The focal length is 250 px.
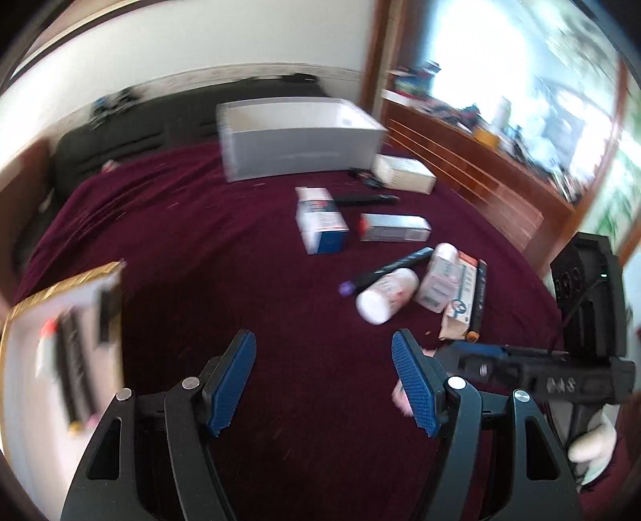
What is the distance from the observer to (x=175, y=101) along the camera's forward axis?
2.971ft

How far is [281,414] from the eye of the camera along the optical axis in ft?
0.529

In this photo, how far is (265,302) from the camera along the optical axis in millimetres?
231

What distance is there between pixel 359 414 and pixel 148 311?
0.218 metres

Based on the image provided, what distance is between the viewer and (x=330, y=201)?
12.26 inches

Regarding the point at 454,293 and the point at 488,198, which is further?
the point at 488,198

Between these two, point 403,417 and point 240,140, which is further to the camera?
point 240,140

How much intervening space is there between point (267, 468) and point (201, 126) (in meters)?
1.405

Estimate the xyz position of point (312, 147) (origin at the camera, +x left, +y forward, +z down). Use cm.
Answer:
(1.5, 38.2, -21.1)

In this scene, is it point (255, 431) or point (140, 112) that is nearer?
point (255, 431)

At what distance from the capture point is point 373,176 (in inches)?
17.94

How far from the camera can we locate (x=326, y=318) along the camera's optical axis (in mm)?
227

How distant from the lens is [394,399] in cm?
17.8

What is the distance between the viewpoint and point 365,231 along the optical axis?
303mm

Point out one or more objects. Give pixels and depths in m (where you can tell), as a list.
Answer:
- pink toy [403,395]
- grey open box [301,140]: 0.363 m
- gold-rimmed tray [64,287]

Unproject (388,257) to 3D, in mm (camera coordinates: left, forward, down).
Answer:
(-82, 296, -17)

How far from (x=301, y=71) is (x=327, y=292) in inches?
64.91

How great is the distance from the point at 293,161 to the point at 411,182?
0.223 m
